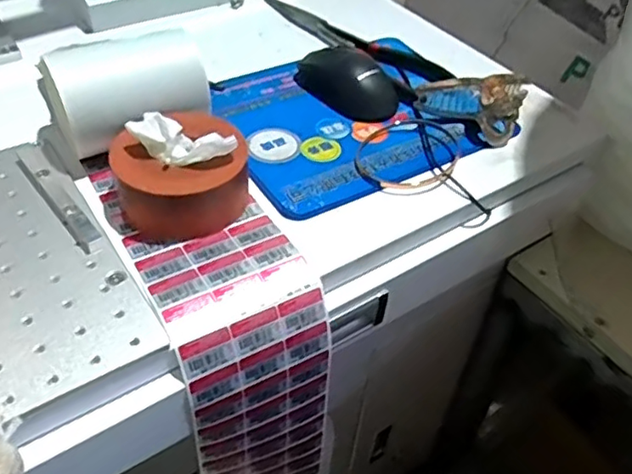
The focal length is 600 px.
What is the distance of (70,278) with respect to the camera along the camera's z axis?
0.401m

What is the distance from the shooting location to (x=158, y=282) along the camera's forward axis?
15.96 inches

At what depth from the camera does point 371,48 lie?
24.69 inches

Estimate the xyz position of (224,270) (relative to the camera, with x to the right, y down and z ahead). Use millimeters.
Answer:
(-63, 23, 414)

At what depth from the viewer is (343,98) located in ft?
1.829

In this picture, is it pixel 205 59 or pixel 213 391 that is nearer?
pixel 213 391

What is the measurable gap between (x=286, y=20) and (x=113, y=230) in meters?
0.366

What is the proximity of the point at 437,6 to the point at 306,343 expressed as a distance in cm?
102.9

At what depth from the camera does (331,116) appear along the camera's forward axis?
0.551 meters

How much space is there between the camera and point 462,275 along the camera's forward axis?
0.533 m

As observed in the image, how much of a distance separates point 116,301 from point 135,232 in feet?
0.224

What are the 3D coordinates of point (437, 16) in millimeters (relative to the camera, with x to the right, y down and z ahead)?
(254, -460, 1253)

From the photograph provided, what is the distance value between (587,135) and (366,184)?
249 millimetres

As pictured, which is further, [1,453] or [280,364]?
[280,364]

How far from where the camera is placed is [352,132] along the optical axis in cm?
54.3

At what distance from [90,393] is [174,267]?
0.102 metres

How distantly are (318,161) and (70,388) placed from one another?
0.264 m

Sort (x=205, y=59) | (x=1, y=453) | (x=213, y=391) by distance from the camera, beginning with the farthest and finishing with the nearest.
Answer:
1. (x=205, y=59)
2. (x=213, y=391)
3. (x=1, y=453)

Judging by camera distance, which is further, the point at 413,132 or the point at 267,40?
the point at 267,40

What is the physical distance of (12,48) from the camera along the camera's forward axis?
0.602 meters

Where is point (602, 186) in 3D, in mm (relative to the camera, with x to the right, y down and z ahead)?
(275, -49, 576)

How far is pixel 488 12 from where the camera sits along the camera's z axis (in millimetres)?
1092

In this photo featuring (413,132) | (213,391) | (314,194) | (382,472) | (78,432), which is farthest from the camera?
(382,472)
